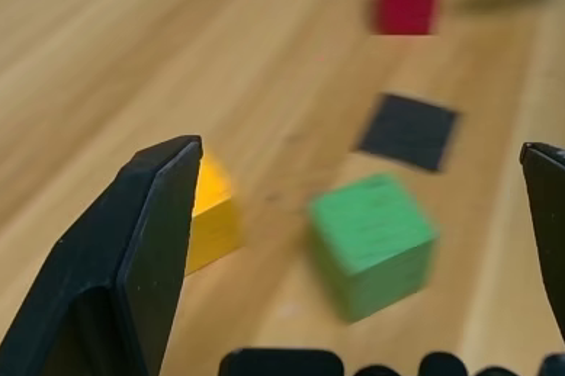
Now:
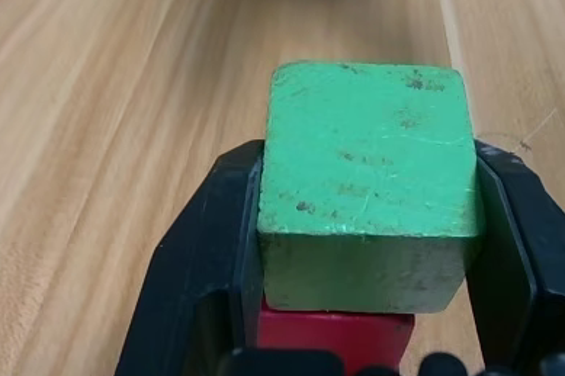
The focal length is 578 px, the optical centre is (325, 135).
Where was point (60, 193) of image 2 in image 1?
[280, 66]
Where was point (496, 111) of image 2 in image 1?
[556, 64]
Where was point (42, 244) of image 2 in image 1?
[269, 86]
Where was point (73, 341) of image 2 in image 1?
[278, 126]
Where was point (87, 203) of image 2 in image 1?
[293, 73]
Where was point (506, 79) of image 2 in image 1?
out of view
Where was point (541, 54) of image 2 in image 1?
out of view
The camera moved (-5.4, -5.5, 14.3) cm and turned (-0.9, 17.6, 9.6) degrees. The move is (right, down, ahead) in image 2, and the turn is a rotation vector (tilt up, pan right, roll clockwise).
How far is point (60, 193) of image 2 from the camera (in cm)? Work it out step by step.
In image 1: (280, 66)
Lens distortion: small
Corrected for the turn = (280, 66) rotated by (0.9, -17.6, -9.6) degrees = (78, 76)
Disparity in y = 76 - 193 = -117 px
Pixels from centre = 76 - 135 = -59 px
Depth = (focal length * move down - pixels from centre * move ahead) / disparity = (578 * (-5.5) - (-59) * 14.3) / (-117) = (-3179 - (-843.7)) / (-117) = -2335.3 / (-117) = 20.0 cm
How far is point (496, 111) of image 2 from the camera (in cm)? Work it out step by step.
In image 1: (556, 64)
Lens distortion: small
Corrected for the turn = (556, 64) rotated by (0.9, -17.6, -9.6) degrees = (354, 39)
Disparity in x = 354 - 496 = -142 px
Pixels from centre = 354 - 325 = 29 px
Depth = (focal length * move right - pixels from centre * move ahead) / disparity = (578 * (-5.4) - 29 * 14.3) / (-142) = (-3121.2 - 414.7) / (-142) = -3535.9 / (-142) = 24.9 cm
